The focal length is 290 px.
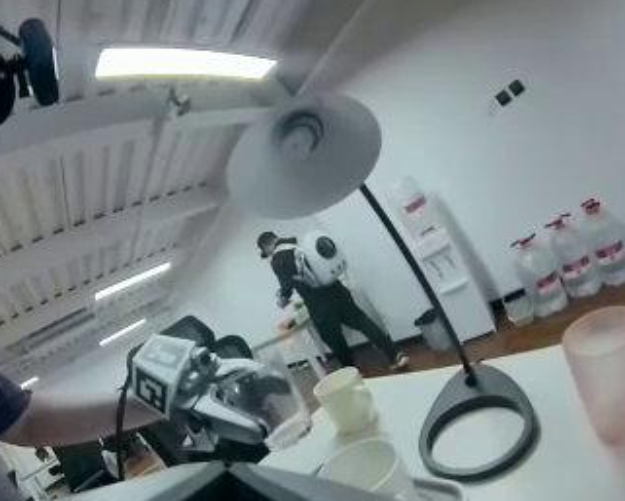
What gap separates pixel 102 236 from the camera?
2.730 meters

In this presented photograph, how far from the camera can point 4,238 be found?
73.15 inches

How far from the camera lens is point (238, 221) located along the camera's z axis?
3845 mm

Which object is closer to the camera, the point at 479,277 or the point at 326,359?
the point at 479,277

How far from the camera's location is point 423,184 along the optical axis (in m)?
2.438

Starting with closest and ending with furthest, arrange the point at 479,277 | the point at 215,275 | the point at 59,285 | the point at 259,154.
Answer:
1. the point at 259,154
2. the point at 479,277
3. the point at 59,285
4. the point at 215,275

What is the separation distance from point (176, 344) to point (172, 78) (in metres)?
2.464

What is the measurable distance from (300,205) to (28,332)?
15.811ft

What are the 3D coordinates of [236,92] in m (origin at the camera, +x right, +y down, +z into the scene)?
(-0.622, -1.471, 2.594)

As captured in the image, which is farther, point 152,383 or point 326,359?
point 326,359

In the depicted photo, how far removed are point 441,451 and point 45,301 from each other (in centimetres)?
492.3

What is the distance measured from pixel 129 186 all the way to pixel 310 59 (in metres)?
2.173

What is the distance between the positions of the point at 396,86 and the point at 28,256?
3.725m

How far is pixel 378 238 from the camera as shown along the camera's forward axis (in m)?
2.671

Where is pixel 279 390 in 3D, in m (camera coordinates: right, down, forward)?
(-0.035, 0.171, 0.333)

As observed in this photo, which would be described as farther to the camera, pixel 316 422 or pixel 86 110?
pixel 86 110

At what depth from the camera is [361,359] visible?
9.667 feet

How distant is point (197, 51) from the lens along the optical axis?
1.456 m

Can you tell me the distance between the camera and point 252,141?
245mm

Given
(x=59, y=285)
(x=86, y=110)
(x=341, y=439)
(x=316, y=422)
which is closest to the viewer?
(x=341, y=439)

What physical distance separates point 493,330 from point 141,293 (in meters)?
4.633

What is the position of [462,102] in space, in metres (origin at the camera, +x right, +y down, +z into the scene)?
(1.110, -1.088, 2.115)

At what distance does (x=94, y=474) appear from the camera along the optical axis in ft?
3.695
